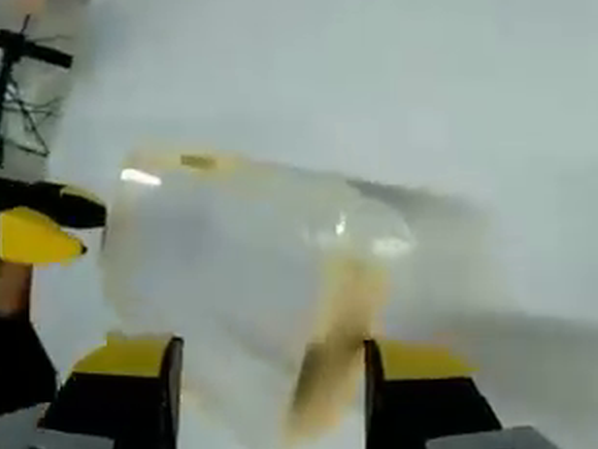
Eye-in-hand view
### How far away from the viewer does the spot at <496, 226> sit (inches)?
6.5

### How far away from the viewer does the spot at <164, 397> sit (inches)?
3.5

### How far away from the viewer does the spot at <463, 127> sit (inches)?
7.0

### How far away from the viewer does the spot at <16, 6> sit (inches)?
168.9

